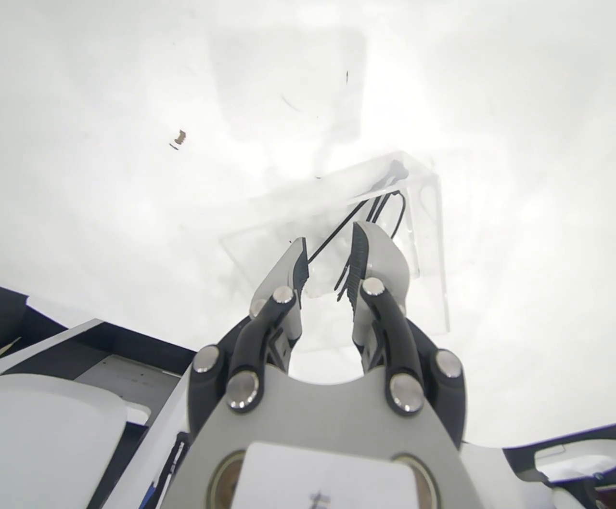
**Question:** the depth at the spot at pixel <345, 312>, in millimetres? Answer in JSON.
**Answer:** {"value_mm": 175}

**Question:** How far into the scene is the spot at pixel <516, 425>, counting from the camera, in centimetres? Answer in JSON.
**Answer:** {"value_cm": 26.8}

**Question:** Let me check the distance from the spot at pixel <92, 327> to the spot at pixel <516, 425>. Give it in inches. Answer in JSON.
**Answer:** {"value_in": 26.3}

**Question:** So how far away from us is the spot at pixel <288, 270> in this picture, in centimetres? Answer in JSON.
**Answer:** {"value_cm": 9.8}

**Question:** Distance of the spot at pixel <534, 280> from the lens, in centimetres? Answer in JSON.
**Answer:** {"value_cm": 14.9}

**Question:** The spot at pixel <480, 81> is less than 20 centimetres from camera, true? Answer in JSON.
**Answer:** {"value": true}

